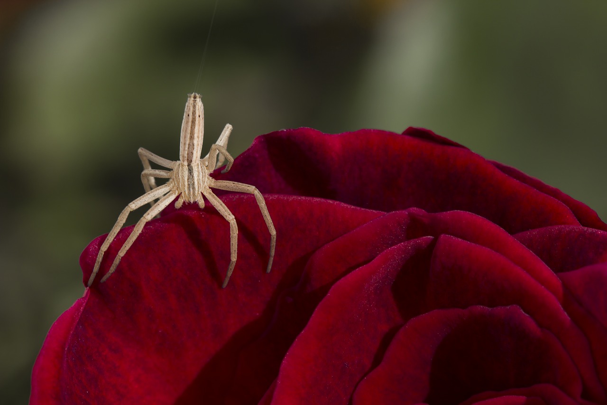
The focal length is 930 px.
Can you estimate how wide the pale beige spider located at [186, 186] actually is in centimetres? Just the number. 1.6
